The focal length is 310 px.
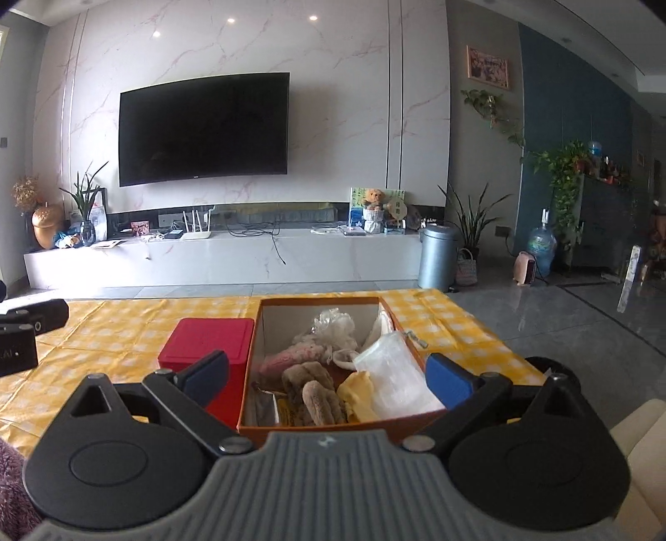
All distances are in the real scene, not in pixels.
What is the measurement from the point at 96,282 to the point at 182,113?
128.8 cm

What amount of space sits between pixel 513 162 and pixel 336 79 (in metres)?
1.551

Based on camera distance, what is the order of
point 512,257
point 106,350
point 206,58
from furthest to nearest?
point 512,257
point 206,58
point 106,350

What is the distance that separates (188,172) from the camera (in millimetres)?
1773

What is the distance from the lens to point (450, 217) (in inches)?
86.61

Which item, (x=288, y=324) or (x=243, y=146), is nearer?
(x=288, y=324)

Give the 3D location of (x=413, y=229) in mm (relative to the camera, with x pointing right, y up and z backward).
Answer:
(594, 353, -2081)

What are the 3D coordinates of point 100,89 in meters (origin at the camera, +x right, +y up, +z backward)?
(-1.657, 1.393, -1.493)

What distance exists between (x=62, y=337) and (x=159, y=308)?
27.5cm

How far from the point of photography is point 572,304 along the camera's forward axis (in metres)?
1.691

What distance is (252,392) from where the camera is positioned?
13.13 inches

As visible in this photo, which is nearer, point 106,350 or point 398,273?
point 106,350

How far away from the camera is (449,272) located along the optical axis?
1849 mm

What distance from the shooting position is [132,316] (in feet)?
2.124

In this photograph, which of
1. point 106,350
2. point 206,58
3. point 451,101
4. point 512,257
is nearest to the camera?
point 106,350

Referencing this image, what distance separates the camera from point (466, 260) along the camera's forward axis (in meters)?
1.936

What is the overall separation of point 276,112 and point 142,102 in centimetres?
92.7

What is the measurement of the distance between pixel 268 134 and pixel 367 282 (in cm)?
113.2

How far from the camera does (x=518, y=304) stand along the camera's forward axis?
1.722 metres

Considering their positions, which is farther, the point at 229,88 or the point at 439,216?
the point at 439,216

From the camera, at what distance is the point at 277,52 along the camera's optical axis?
163.6 centimetres

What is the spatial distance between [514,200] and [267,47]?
2233 millimetres

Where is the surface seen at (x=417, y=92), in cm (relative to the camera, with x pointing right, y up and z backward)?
(63.3, 132.4, -184.5)
